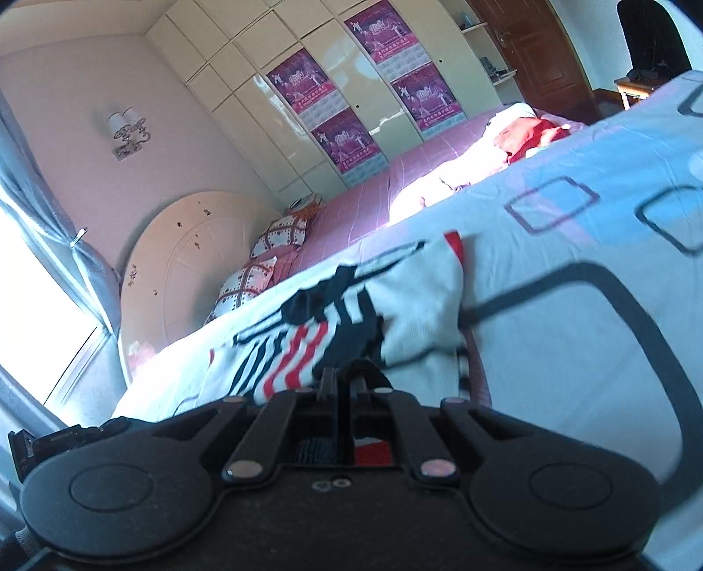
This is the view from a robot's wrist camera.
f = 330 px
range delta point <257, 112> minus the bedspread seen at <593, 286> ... 2040 mm.
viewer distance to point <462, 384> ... 252 mm.
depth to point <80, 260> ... 1041 mm.
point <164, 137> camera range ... 1790 mm.
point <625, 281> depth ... 211 mm.
